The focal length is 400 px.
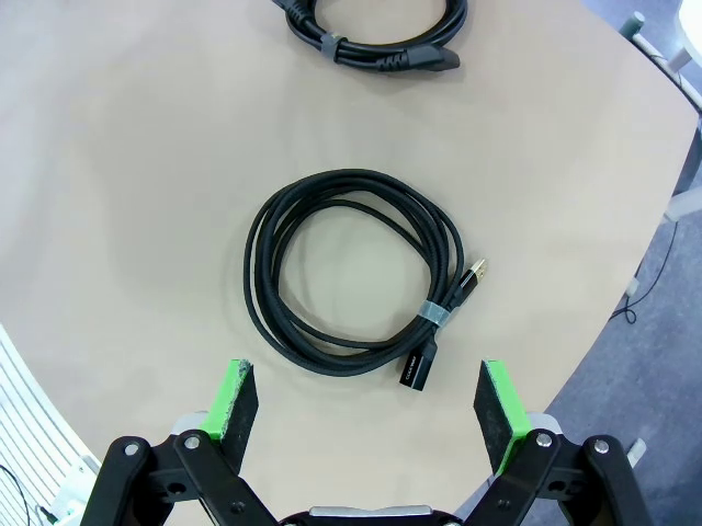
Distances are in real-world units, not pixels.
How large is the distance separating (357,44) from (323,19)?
0.186ft

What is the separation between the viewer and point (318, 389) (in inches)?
10.06

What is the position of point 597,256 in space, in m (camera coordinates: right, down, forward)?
(0.179, -0.010, 0.251)

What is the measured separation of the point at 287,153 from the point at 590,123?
238mm

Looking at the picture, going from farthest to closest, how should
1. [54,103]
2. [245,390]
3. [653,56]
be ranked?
[653,56] > [54,103] > [245,390]

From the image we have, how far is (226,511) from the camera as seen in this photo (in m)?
0.068

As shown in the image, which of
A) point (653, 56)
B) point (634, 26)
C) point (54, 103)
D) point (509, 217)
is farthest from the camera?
point (653, 56)

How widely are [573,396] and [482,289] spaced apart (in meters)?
1.082

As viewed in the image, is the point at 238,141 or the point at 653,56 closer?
the point at 238,141

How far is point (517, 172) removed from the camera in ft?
0.852

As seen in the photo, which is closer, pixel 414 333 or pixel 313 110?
pixel 414 333

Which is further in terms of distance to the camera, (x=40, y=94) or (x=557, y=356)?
(x=40, y=94)

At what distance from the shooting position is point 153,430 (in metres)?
0.260

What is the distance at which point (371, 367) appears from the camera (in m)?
0.235

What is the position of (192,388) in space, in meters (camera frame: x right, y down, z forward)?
(-0.115, 0.085, 0.261)

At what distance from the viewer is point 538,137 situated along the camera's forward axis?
26.1 centimetres

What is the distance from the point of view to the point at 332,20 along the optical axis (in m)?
0.279

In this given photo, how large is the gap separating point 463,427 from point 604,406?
3.770ft

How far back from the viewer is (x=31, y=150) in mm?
293

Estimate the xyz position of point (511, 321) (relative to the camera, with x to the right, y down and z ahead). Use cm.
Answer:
(10.7, 3.4, 25.1)

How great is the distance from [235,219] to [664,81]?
1.325ft

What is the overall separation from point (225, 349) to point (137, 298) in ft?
0.270

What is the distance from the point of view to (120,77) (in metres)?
0.290
